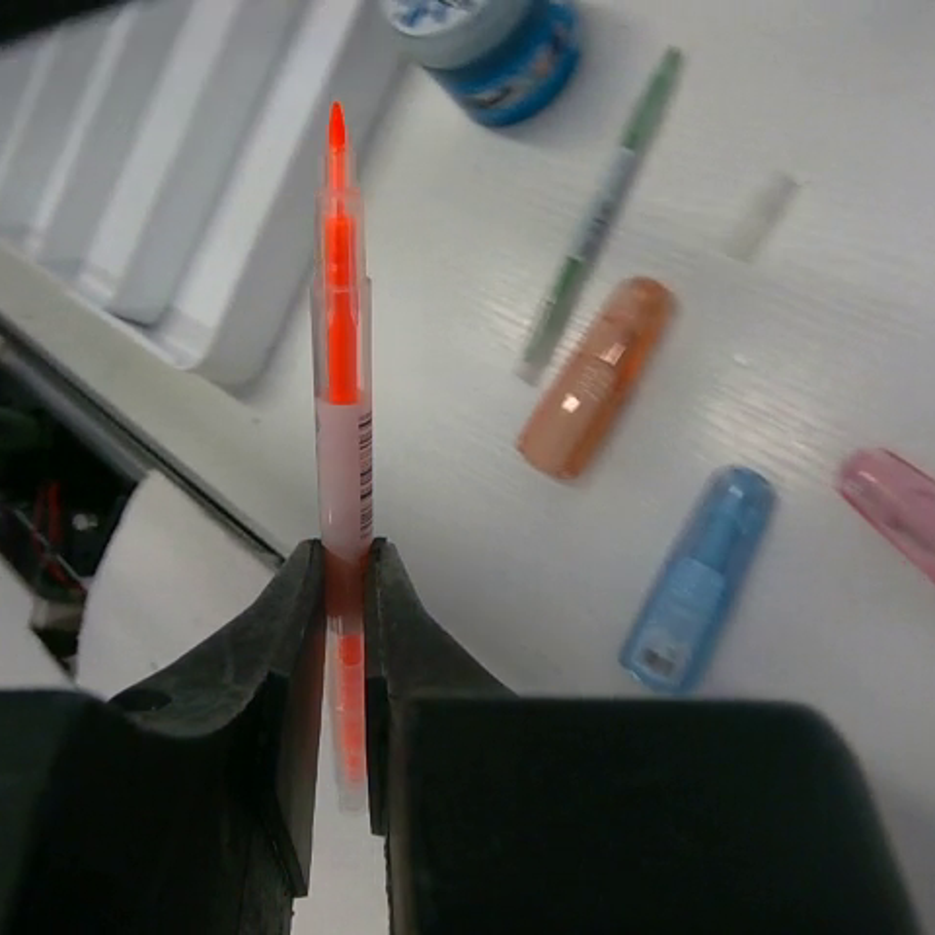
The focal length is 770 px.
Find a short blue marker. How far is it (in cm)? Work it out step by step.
Pixel: (696, 579)
Opposite edges: (665, 563), (737, 596)
Size in the image = √((737 − 665)² + (596 − 563)²) = 79 px
Real size ≈ 2.6 cm
Distance from the camera = focal length × real size / size in the image = 770 × 2.6 / 79 = 25.3 cm
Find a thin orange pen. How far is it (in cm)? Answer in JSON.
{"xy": [343, 332], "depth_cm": 12.3}
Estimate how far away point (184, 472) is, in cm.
43.8
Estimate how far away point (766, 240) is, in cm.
27.8
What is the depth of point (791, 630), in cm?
25.8
